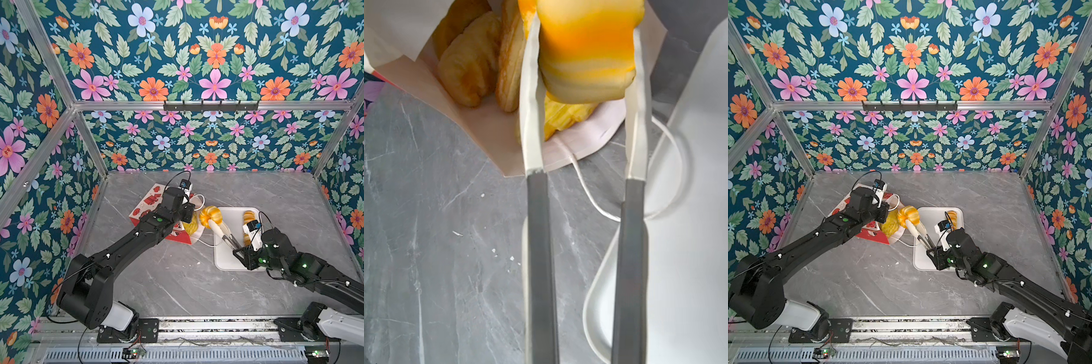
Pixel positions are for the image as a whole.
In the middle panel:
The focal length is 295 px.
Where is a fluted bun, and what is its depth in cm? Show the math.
Location: (586, 39)
Opposite edges: (539, 38), (633, 38)
Span in the image = 633 − 539 = 94 px
Actual span ≈ 3.7 cm
Distance from the camera = focal length × actual span / span in the image = 295 × 3.7 / 94 = 11.6 cm
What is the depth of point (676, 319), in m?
0.220
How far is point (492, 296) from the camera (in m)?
0.301
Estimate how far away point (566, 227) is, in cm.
28.7
